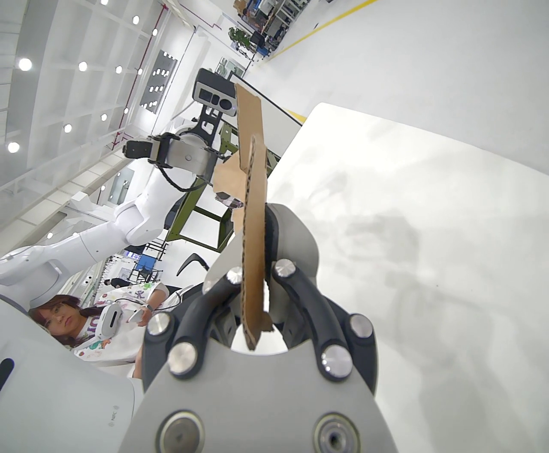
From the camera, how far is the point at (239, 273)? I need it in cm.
Around 8.4 cm.
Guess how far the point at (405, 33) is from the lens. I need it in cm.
Around 121.5 cm.
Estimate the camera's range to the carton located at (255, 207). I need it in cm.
Around 9.2 cm.
